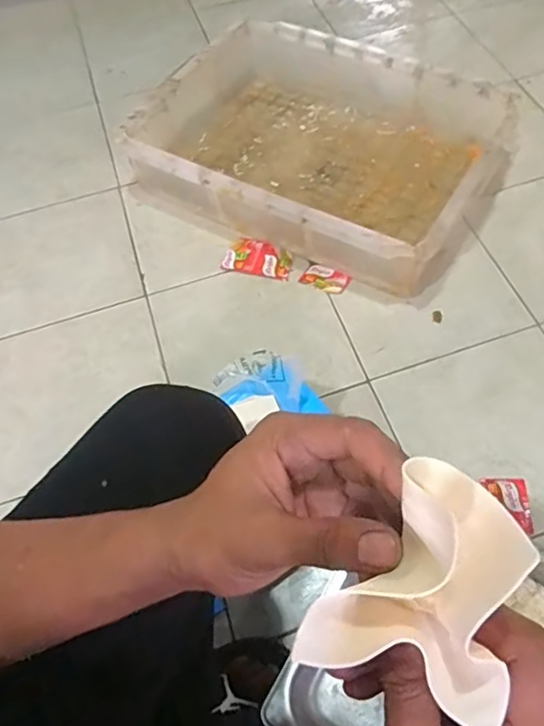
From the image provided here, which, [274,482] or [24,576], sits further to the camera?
[24,576]

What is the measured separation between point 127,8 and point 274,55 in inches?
21.26

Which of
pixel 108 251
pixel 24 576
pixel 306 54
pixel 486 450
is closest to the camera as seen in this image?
pixel 24 576

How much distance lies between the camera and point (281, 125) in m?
1.24

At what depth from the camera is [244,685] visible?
2.153 ft

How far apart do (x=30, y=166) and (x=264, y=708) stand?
1.15 metres

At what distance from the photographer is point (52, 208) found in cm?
119.0

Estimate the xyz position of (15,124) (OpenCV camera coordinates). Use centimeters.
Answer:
(-58.5, -54.6, 133.7)

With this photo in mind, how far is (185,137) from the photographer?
1255 millimetres

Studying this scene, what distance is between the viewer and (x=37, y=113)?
1350 millimetres

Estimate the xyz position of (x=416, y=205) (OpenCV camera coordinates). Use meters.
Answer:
(0.278, -0.302, 1.079)

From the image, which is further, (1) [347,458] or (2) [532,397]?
(2) [532,397]

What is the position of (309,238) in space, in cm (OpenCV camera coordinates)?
(6.9, -22.3, 101.6)

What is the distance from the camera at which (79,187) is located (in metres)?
1.21

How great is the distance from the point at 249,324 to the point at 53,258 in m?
0.42

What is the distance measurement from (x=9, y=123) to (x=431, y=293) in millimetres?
1041

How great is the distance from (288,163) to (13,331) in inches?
24.42

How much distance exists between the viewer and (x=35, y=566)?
1.040 ft

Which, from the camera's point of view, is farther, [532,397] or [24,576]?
[532,397]

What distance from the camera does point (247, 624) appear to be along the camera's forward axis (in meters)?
0.72

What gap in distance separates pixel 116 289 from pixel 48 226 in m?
0.24

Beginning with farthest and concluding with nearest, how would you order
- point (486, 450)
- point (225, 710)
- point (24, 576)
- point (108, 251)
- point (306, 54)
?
point (306, 54) → point (108, 251) → point (486, 450) → point (225, 710) → point (24, 576)

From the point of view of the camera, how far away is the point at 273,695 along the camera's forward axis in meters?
0.63
